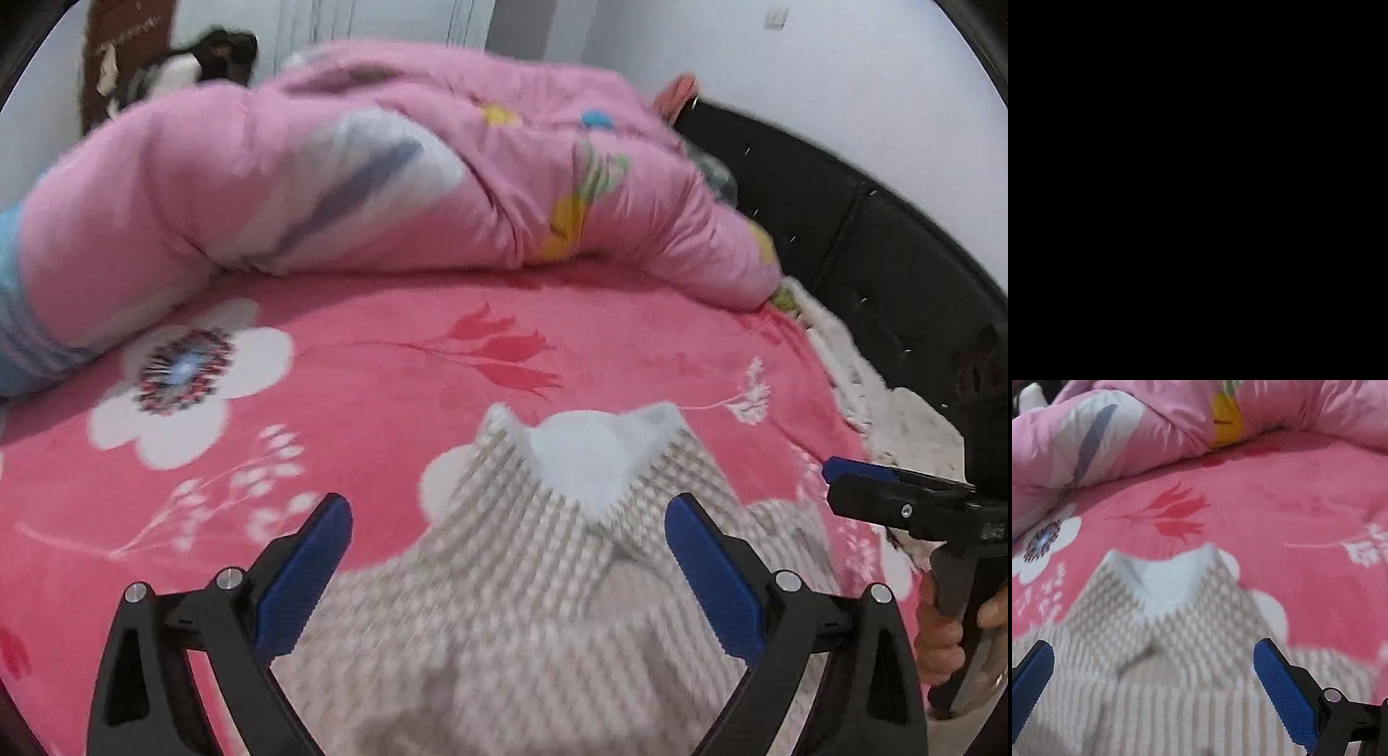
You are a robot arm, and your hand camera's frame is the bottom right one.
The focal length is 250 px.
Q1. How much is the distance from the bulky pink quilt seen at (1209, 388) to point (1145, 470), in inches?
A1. About 9 inches

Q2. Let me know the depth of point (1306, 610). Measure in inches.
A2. About 9 inches

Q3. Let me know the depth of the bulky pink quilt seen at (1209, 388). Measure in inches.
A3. About 14 inches

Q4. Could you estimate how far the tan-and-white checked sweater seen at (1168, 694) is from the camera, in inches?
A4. About 7 inches

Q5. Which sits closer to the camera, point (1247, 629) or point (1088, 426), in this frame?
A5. Point (1247, 629)

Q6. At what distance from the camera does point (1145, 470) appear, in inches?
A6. About 20 inches

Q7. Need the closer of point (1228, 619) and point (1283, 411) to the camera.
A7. Point (1228, 619)

